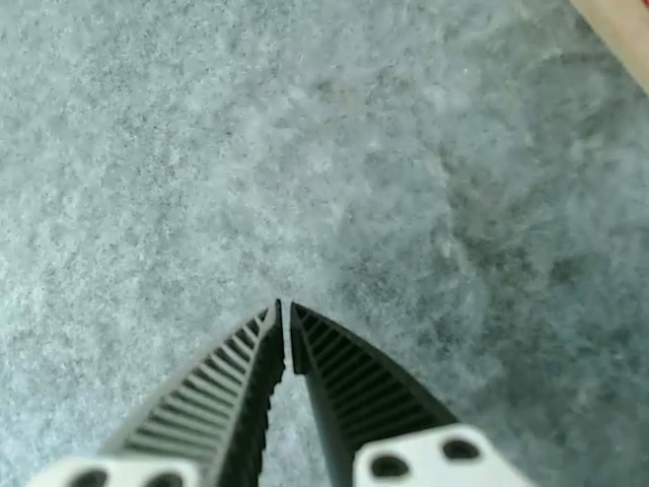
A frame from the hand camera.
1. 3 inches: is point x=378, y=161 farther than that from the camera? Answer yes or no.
Yes
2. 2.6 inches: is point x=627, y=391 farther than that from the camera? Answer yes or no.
Yes
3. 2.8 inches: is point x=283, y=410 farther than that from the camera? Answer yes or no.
Yes
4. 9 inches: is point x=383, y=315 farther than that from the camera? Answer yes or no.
No
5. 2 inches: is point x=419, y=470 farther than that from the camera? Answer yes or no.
Yes
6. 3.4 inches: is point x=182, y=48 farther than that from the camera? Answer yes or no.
Yes
